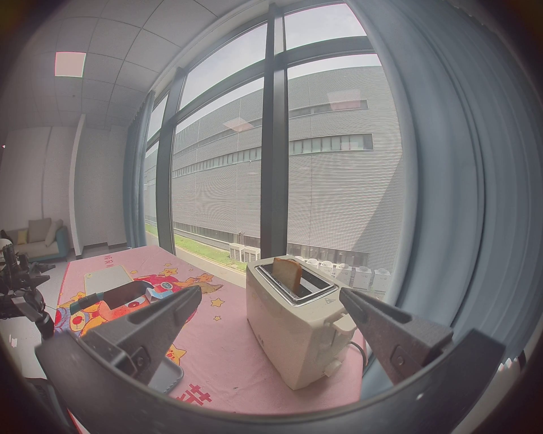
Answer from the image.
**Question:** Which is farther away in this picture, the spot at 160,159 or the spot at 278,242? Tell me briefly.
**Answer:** The spot at 160,159 is the more distant one.

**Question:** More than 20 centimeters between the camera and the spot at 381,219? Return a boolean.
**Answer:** true

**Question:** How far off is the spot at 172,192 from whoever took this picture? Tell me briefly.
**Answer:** About 141.5 centimeters.

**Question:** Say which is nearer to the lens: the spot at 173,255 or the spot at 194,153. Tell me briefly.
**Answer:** the spot at 173,255

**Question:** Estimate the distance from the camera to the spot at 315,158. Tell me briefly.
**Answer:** Depth: 62.1 centimeters.

